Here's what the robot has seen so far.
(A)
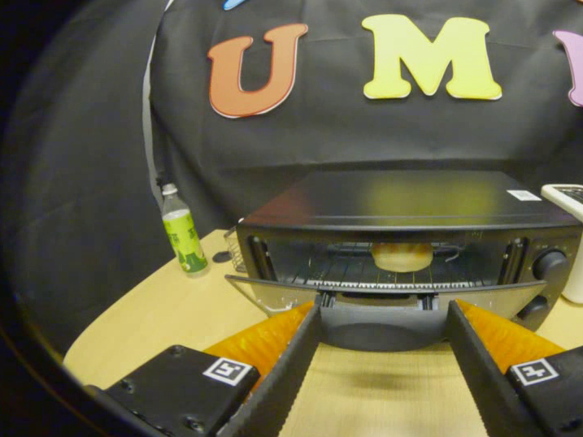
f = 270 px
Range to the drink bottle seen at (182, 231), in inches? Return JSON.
{"result_in": 19.1}

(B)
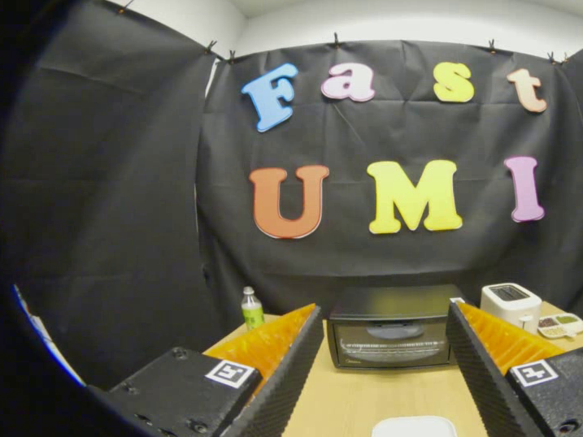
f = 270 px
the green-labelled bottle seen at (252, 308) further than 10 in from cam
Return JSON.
{"result": true}

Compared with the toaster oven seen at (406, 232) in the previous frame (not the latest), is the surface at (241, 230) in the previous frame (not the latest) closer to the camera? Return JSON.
{"result": false}

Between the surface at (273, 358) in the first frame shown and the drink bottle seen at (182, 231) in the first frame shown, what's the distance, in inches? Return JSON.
{"result_in": 17.3}

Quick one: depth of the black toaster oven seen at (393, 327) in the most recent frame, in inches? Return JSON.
{"result_in": 19.1}

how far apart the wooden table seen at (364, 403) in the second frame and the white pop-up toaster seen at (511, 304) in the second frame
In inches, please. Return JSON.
{"result_in": 17.5}

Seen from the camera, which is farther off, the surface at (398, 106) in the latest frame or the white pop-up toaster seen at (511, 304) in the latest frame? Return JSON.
{"result": "surface at (398, 106) in the latest frame"}

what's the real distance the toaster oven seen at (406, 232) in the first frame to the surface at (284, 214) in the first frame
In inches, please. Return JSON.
{"result_in": 4.5}

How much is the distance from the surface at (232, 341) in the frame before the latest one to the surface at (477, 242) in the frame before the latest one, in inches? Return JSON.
{"result_in": 7.4}

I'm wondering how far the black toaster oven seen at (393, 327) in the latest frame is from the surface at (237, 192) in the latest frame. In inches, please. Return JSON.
{"result_in": 32.2}

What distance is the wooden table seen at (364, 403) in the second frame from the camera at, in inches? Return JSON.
{"result_in": 16.2}

